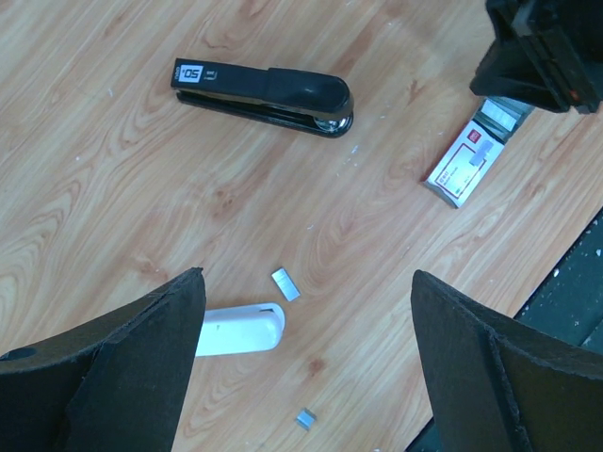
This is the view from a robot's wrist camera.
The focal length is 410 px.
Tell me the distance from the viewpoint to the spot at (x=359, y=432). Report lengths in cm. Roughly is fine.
It's about 37 cm away.
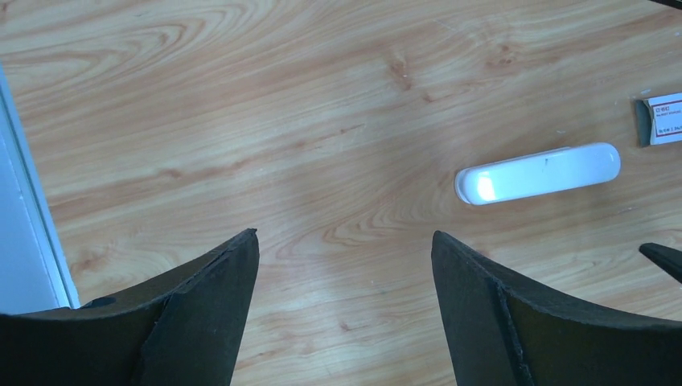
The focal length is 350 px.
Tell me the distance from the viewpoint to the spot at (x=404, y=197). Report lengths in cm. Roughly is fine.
It's about 30 cm away.
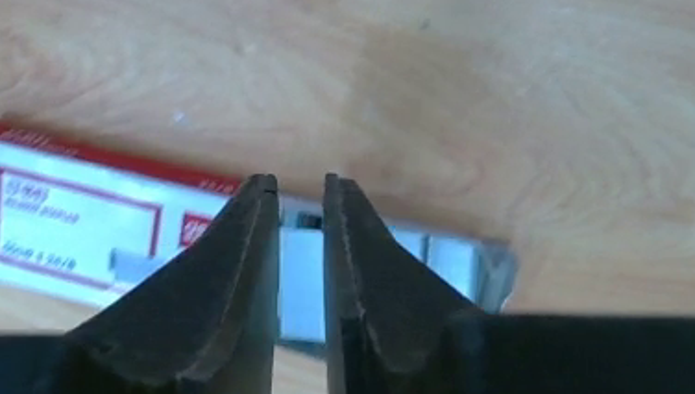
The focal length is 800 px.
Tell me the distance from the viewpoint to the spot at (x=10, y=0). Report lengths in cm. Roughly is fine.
It's about 18 cm away.
